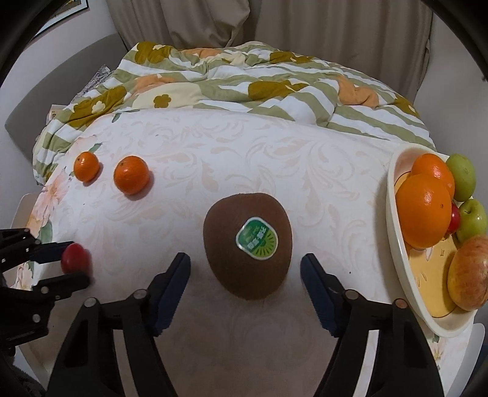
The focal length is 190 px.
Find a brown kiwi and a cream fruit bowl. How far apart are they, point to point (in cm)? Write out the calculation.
Brown kiwi: pixel (248, 244), depth ≈ 9.0 cm
Cream fruit bowl: pixel (396, 244), depth ≈ 9.3 cm
Gap in the image plane ≈ 10.0 cm
Depth gap = 9.3 − 9.0 = 0.3 cm
Total distance = √(gap in the image plane² + depth gap²) = √(10.0² + 0.3²) = 10.0 cm
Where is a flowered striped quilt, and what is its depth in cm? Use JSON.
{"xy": [244, 85], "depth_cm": 53.0}
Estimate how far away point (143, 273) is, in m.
0.123
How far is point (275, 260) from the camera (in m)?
0.091
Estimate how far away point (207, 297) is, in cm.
11.5
